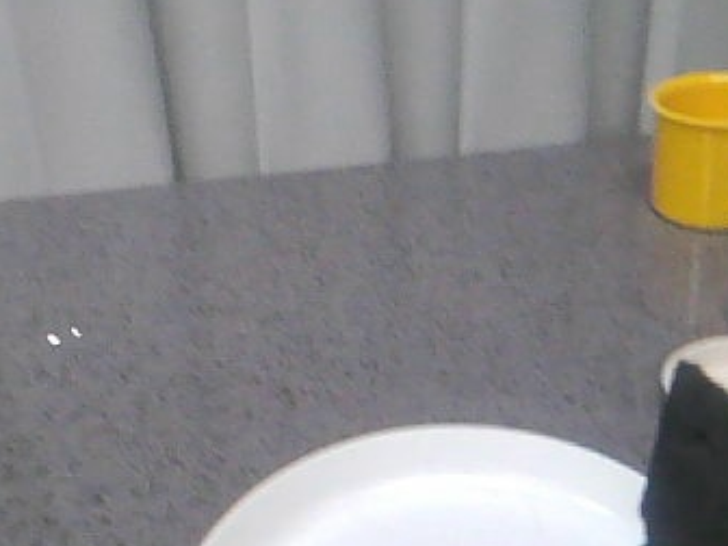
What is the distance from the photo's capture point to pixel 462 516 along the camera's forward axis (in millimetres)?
416

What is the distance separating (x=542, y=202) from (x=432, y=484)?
27.0 cm

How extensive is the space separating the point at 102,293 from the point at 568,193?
286 mm

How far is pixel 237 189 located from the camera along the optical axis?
0.695 m

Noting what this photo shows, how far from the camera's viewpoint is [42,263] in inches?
24.40

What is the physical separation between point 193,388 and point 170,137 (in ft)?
0.829

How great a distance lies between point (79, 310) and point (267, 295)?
0.103m

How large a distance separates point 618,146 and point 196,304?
318 millimetres

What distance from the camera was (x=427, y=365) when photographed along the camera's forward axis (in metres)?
0.509

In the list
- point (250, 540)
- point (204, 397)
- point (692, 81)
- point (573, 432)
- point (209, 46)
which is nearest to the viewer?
point (250, 540)

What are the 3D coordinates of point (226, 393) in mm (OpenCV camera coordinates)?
(-64, 56, 497)

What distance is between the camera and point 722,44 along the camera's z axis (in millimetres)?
703

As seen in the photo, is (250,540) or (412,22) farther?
(412,22)

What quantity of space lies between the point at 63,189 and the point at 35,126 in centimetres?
4.8

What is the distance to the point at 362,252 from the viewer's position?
610mm

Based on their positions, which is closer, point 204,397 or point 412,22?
point 204,397

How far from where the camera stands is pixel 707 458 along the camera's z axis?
97mm

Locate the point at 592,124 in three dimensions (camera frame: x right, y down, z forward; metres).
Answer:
(0.156, -0.102, 0.733)

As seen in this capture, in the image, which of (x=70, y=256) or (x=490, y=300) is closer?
(x=490, y=300)

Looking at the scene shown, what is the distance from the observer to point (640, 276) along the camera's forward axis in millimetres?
566

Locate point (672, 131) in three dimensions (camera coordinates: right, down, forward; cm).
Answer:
(16.8, -7.8, 58.9)

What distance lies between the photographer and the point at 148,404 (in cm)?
49.3

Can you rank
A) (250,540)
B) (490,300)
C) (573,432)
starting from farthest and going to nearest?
1. (490,300)
2. (573,432)
3. (250,540)
